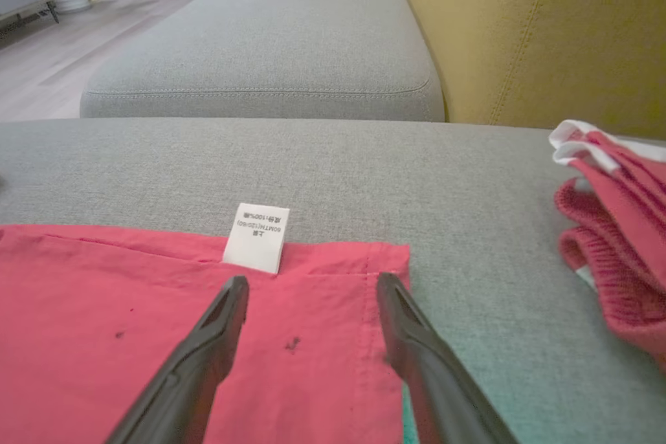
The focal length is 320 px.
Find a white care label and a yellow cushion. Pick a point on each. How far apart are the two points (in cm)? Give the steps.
White care label: at (256, 235), depth ≈ 15.3 cm
Yellow cushion: at (573, 59), depth ≈ 30.7 cm
Difference across the image ≈ 34.8 cm
Depth difference = 30.7 - 15.3 = 15.4 cm
Distance = sqrt(difference across the image^2 + depth difference^2) = sqrt(34.8^2 + 15.4^2) = 38.1 cm
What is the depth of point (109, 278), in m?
0.153
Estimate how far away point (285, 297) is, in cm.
14.0
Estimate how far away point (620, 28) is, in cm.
27.9
